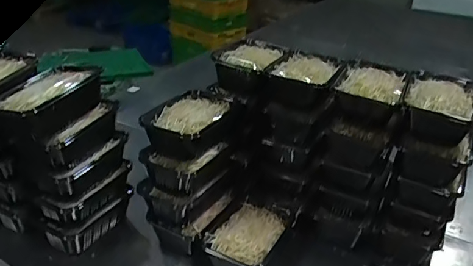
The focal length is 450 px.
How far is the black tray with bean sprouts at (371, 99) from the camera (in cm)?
79.3
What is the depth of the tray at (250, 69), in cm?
90.0
